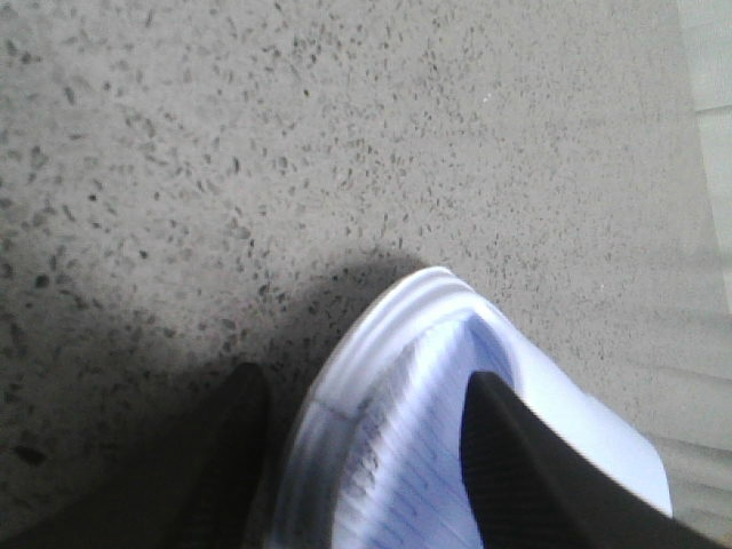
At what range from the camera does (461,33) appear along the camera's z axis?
0.600 ft

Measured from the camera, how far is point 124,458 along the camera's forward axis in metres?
0.11

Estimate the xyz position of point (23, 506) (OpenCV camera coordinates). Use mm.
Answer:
(-58, 43, 96)

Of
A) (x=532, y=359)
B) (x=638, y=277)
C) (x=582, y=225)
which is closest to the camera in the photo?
(x=532, y=359)

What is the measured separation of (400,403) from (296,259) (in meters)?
0.04

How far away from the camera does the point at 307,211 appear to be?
13.8 cm

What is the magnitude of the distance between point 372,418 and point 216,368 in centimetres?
3.7

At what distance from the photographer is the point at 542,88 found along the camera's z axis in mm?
227

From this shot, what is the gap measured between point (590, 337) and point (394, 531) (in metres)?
0.18

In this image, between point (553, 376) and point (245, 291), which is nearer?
point (245, 291)

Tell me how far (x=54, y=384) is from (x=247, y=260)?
0.145 ft

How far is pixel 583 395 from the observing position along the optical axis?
175mm

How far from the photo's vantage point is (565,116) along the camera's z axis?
24.4 cm

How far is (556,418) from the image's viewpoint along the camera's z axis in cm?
15.1

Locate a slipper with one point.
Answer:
(389, 390)

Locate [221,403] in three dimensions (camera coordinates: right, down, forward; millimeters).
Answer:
(-24, 25, 95)

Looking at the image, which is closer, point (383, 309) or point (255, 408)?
point (255, 408)

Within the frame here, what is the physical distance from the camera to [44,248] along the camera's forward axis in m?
0.10
